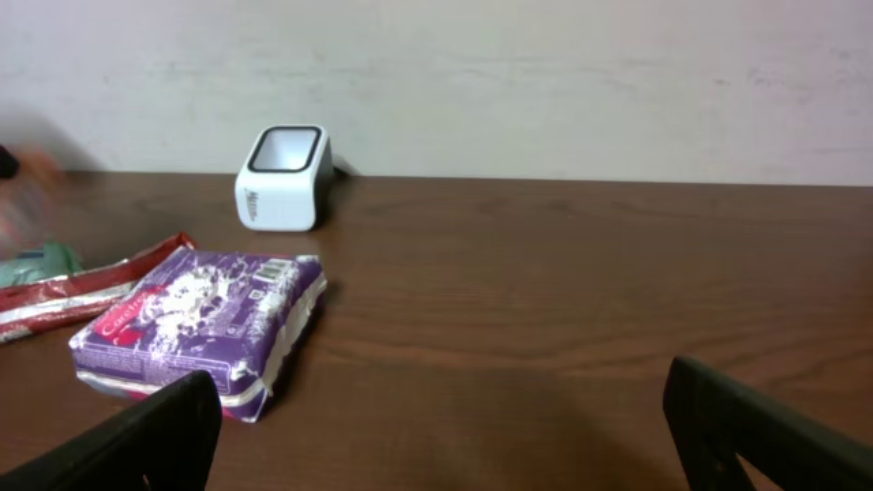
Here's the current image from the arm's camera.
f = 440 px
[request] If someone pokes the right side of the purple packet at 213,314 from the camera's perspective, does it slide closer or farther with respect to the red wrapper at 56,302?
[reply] closer
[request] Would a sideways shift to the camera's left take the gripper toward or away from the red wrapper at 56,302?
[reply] toward
